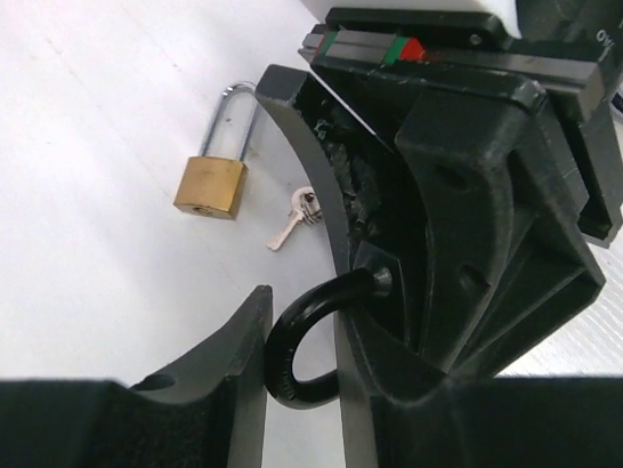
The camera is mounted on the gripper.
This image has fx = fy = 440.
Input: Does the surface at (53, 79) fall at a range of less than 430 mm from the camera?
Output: yes
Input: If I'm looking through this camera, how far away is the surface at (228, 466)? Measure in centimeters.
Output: Approximately 6.7 cm.
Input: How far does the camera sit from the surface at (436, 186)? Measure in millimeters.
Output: The surface at (436, 186) sits about 91 mm away.
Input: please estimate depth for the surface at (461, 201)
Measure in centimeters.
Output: It's 8.9 cm away.
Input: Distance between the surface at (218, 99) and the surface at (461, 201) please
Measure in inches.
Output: 6.8 in
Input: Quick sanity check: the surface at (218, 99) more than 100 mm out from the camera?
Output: yes
